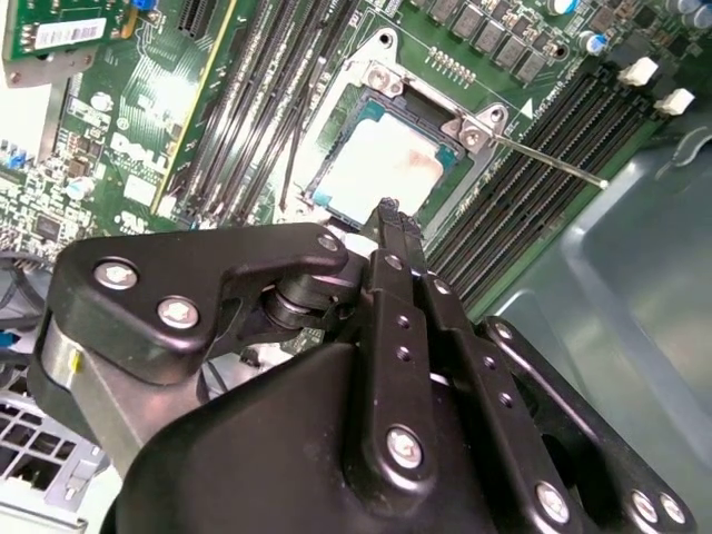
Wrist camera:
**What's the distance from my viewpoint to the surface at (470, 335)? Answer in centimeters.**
The surface at (470, 335) sits about 10.1 centimetres away.

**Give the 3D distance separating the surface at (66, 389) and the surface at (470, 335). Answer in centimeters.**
Somewhere around 8.1 centimetres.

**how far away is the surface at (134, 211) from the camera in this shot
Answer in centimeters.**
Roughly 21.8 centimetres from the viewpoint.

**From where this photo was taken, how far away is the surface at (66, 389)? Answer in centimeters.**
7.5 centimetres from the camera.

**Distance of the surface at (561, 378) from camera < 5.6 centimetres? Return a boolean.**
False

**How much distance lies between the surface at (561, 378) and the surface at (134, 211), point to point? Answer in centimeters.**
Looks like 20.1 centimetres.

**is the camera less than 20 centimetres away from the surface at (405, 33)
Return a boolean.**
True

